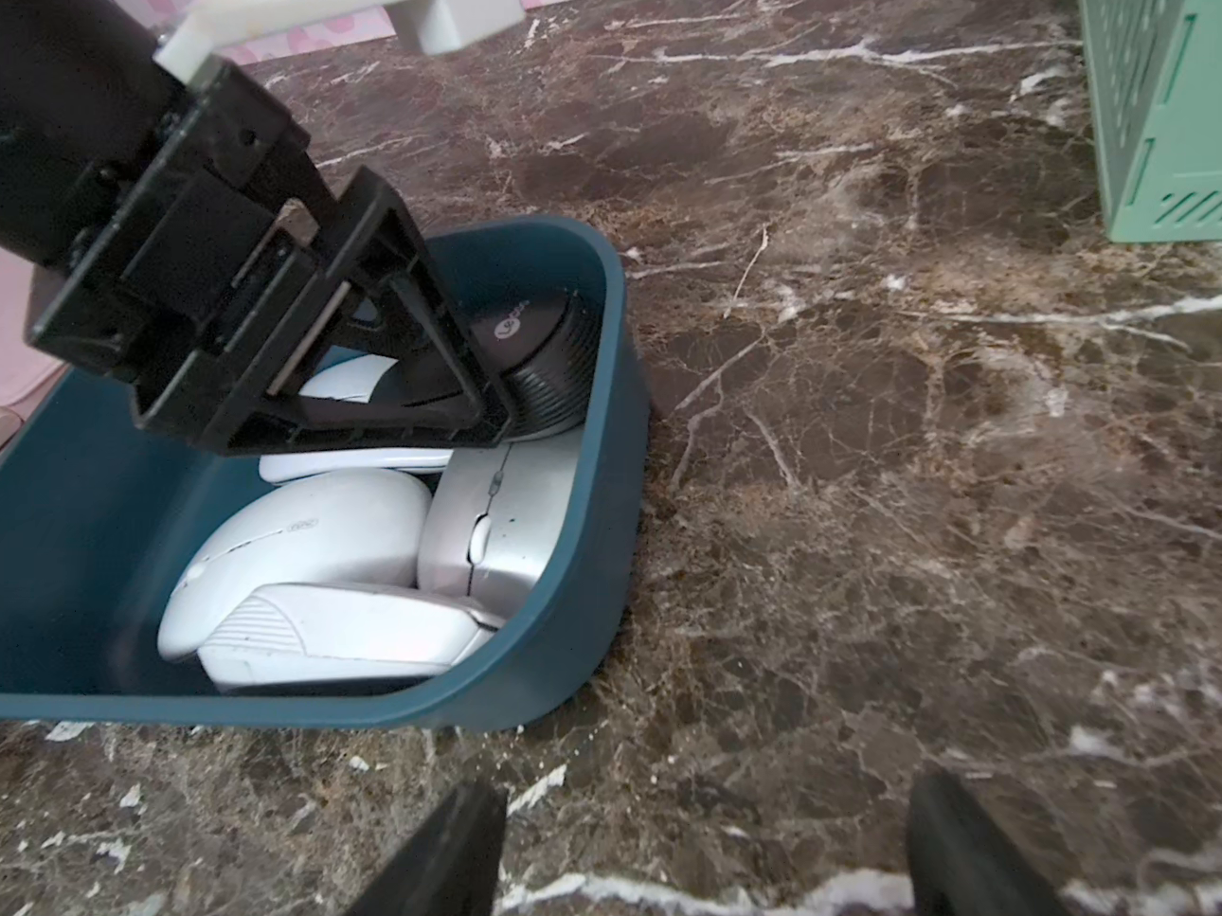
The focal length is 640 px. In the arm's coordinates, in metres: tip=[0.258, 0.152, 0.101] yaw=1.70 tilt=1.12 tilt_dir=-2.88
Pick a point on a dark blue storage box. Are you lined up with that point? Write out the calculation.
Dark blue storage box: pixel (265, 709)
Spot straight below the gripper: (788, 878)
Offset right in the image ≈ -0.112 m
Offset up in the image ≈ 0.027 m
Image right, in the arm's axes = (cos(yaw), sin(yaw)) = (cos(1.70), sin(1.70)) = (-0.129, 0.992)
Image up, in the arm's axes = (-sin(yaw), cos(yaw)) = (-0.992, -0.129)
Move = offset right × image right + offset up × image up = -0.112 × (-0.129, 0.992) + 0.027 × (-0.992, -0.129) = (-0.012, -0.115) m
Target = tip + move = (0.258, 0.152) + (-0.012, -0.115) = (0.246, 0.037) m
Length of the move = √((-0.012)² + (-0.115)²) = 0.116 m
Lined up (within 0.02 m)? 0.116 ≥ 0.02, so no
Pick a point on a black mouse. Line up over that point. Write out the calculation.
Black mouse: pixel (538, 324)
Spot straight below the gripper: (788, 878)
Offset right in the image ≈ -0.062 m
Offset up in the image ≈ 0.141 m
Image right, in the arm's axes = (cos(yaw), sin(yaw)) = (cos(1.70), sin(1.70)) = (-0.129, 0.992)
Image up, in the arm's axes = (-sin(yaw), cos(yaw)) = (-0.992, -0.129)
Move = offset right × image right + offset up × image up = -0.062 × (-0.129, 0.992) + 0.141 × (-0.992, -0.129) = (-0.132, -0.080) m
Target = tip + move = (0.258, 0.152) + (-0.132, -0.080) = (0.126, 0.072) m
Length of the move = √((-0.132)² + (-0.080)²) = 0.154 m
Lined up before the move (within 0.02 m)? 0.154 ≥ 0.02, so no
